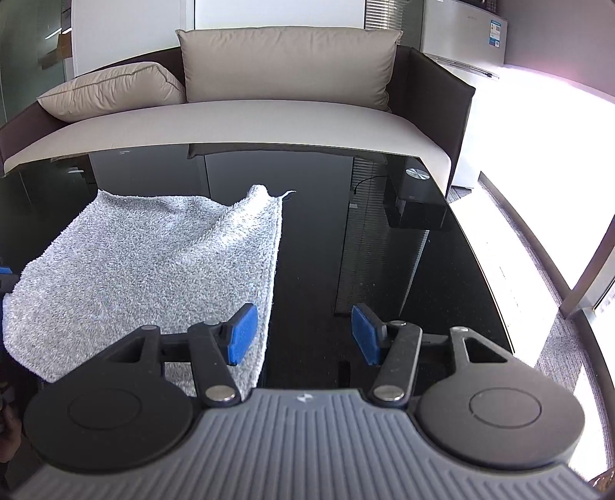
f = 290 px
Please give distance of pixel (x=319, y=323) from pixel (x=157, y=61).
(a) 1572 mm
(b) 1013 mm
(a) 1572 mm
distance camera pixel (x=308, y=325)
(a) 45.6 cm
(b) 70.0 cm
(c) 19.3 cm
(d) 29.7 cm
(c) 19.3 cm
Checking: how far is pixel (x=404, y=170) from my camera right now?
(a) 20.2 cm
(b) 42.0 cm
(b) 42.0 cm
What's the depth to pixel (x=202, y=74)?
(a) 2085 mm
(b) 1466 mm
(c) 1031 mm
(c) 1031 mm
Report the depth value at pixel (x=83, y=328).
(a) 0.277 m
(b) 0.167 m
(b) 0.167 m
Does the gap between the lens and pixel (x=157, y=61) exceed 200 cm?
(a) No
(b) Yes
(a) No
